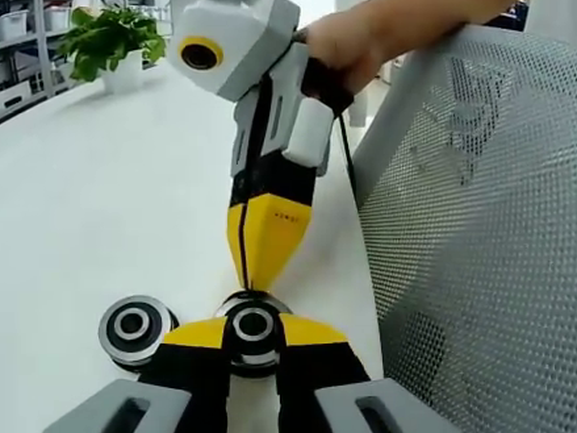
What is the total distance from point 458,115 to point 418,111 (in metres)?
0.050

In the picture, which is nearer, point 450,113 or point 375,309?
point 375,309

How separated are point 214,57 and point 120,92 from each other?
0.773 m

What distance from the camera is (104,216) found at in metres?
0.215

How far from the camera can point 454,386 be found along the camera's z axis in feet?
0.394

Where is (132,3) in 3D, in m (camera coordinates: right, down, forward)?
(-2.295, -3.161, 2.748)

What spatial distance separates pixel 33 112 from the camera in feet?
2.180

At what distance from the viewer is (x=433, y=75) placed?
211mm

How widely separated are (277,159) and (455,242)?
12.8 centimetres

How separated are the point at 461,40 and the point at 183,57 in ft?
0.772

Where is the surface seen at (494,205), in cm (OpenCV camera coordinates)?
(12.9, -0.3, 13.8)

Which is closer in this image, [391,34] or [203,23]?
[203,23]

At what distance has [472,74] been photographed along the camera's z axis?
168 mm

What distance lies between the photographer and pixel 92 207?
0.741 feet

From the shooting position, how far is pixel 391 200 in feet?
0.769

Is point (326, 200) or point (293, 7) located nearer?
point (293, 7)

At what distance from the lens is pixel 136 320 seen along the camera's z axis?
0.399ft
